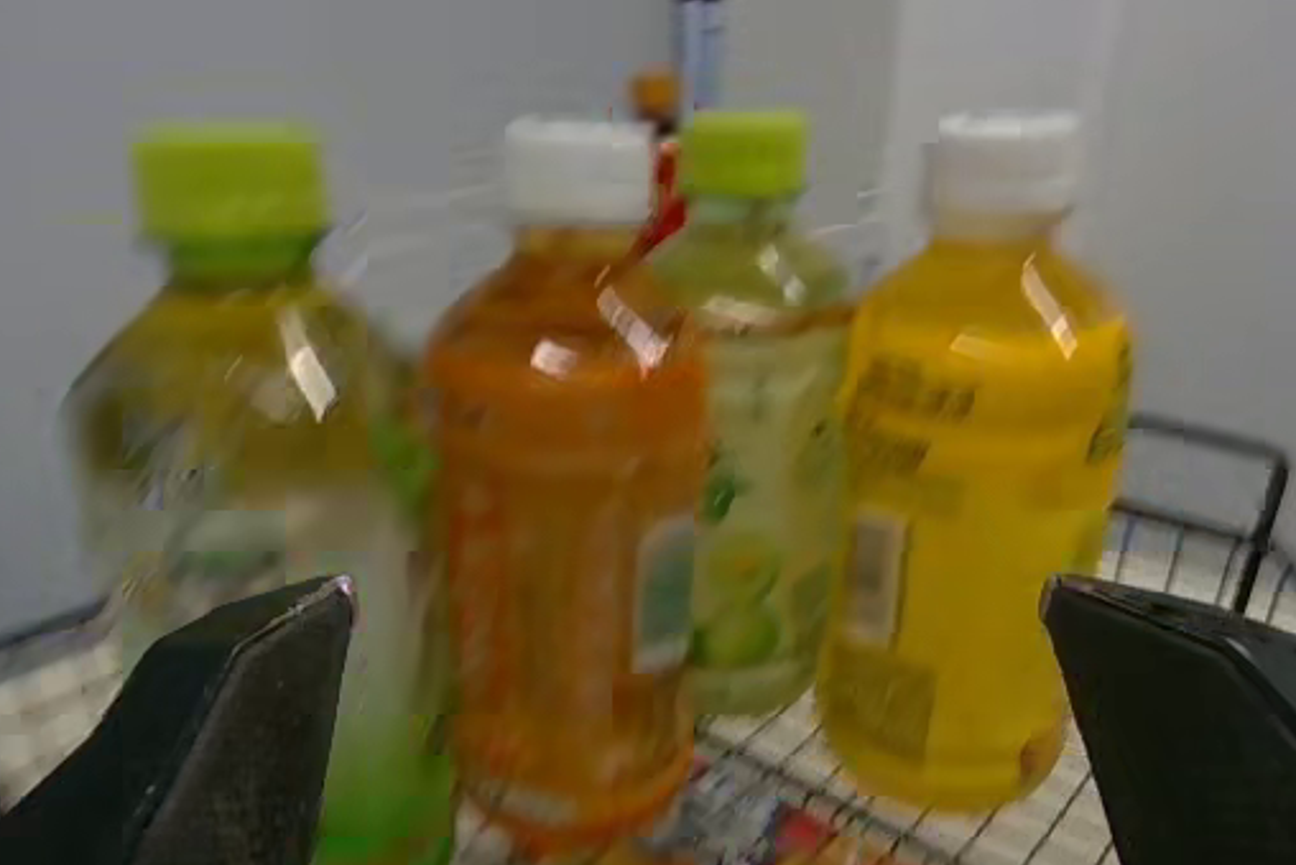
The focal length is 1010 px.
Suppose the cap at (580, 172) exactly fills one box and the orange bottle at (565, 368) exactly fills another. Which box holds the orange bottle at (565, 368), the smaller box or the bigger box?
the bigger box

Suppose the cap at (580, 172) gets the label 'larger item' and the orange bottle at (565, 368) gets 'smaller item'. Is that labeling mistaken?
yes

